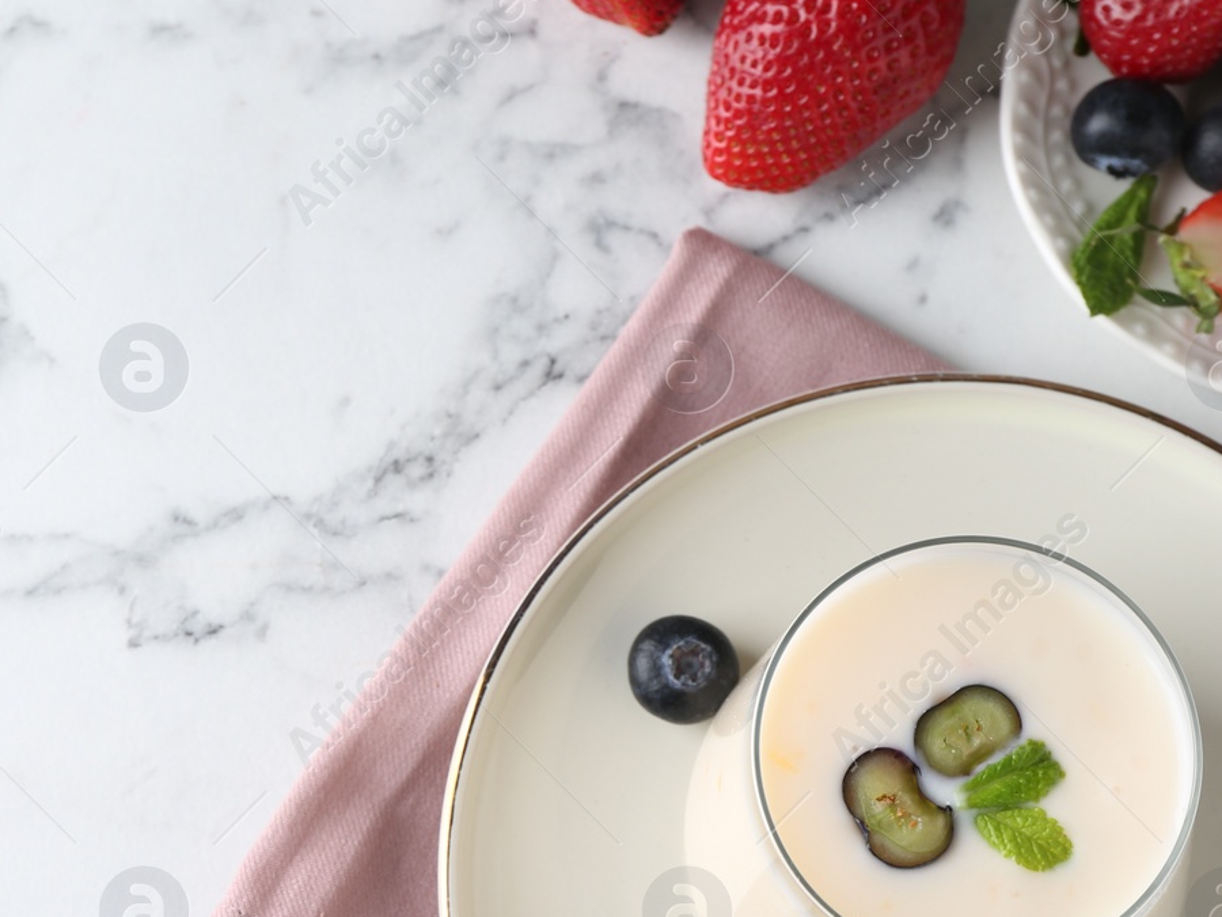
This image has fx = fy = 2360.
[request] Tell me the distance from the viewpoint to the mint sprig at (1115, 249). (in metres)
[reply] 0.458 meters
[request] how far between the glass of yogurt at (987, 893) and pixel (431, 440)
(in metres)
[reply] 0.164 meters
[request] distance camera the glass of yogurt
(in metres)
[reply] 0.382 meters
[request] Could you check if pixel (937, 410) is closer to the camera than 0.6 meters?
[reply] yes
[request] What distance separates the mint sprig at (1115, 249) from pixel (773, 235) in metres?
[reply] 0.070 meters
